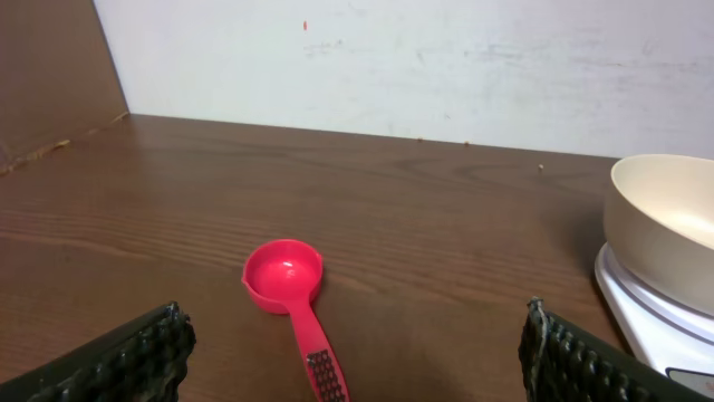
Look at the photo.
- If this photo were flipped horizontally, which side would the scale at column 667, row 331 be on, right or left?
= left
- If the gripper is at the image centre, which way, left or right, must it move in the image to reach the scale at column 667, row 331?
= right
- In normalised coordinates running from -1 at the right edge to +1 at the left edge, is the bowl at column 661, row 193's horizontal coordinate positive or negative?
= negative
